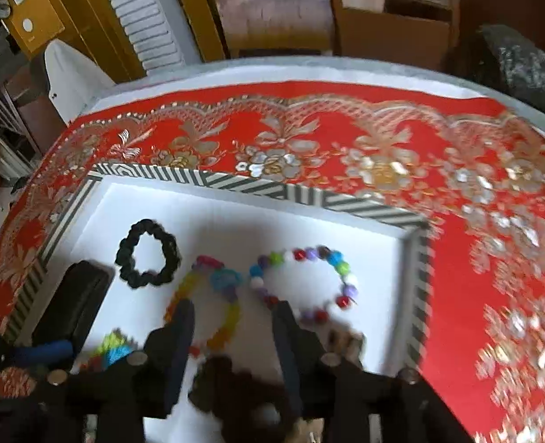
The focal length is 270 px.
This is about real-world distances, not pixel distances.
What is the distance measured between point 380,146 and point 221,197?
174 millimetres

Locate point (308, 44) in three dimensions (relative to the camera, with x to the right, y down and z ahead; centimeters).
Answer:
(13.2, -54.5, 70.7)

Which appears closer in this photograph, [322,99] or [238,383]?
[238,383]

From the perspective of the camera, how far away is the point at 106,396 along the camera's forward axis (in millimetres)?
52

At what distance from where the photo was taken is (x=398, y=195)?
0.230 metres

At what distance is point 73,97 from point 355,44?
0.881 meters

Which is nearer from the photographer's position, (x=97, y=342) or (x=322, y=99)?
(x=97, y=342)

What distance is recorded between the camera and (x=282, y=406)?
0.439ft

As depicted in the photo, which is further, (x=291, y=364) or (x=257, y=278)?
(x=257, y=278)

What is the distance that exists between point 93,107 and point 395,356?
2.055ft

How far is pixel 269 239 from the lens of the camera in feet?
0.708

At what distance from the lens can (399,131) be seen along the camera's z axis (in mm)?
275

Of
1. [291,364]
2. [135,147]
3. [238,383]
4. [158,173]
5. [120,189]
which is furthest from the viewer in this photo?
[135,147]

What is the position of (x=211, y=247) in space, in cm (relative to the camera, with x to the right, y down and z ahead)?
(-5.0, 2.2, 21.8)

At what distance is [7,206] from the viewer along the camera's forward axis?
1.570m

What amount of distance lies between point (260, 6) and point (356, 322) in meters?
0.857

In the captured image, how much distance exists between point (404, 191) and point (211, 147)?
0.208 meters

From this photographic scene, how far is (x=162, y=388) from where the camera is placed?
0.209 ft

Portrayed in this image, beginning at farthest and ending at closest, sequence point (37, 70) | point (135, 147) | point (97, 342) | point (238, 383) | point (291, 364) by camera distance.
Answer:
point (37, 70)
point (135, 147)
point (97, 342)
point (238, 383)
point (291, 364)

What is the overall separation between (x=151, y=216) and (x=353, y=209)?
0.606 feet

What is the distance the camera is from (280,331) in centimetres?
10.1

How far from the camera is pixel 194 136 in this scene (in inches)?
12.16

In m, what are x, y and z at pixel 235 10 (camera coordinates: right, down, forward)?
(-0.083, -0.663, 0.652)
